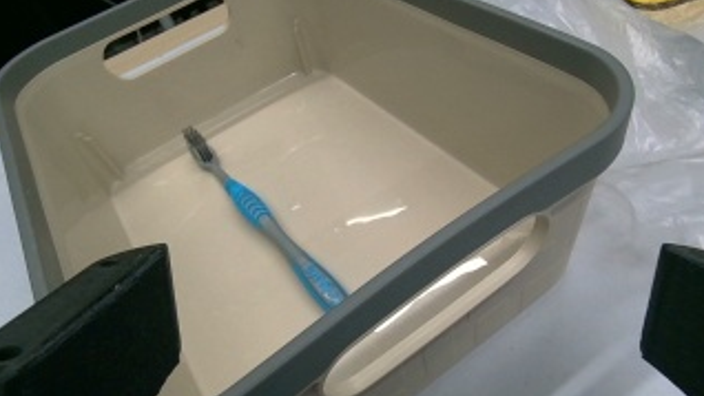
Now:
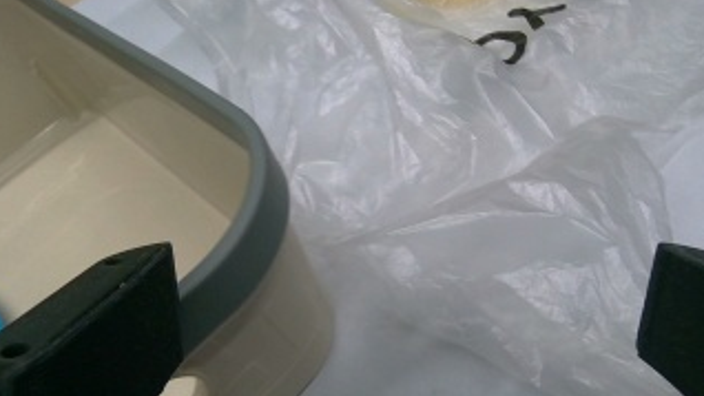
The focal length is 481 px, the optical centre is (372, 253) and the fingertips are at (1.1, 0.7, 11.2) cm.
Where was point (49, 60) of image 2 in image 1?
[308, 22]
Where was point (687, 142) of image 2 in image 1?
out of view
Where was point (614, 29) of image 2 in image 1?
out of view
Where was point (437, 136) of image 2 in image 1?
[677, 112]
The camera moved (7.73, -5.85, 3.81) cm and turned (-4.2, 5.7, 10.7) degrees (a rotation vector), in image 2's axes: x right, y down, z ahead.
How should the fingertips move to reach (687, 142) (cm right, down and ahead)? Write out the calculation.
Match in image 1: out of view, so can't triangulate
Depth by eye ≈ 19.0 cm
Right of the camera ≈ 12.6 cm
Down from the camera ≈ -4.4 cm
Offset = (right, down, depth) - fingertips = (12.6, -4.4, 19.0) - (1.1, 0.7, 11.2) = (11.5, -5.1, 7.8) cm
Would closing now pinch that exact spot? no
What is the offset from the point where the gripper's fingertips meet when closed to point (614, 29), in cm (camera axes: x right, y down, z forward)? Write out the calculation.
Match in image 1: out of view, so can't triangulate
Depth by eye ≈ 22.9 cm
Right of the camera ≈ 11.7 cm
Down from the camera ≈ -10.8 cm
Offset = (right, down, depth) - fingertips = (11.7, -10.8, 22.9) - (1.1, 0.7, 11.2) = (10.6, -11.5, 11.7) cm
Would closing now pinch that exact spot? no
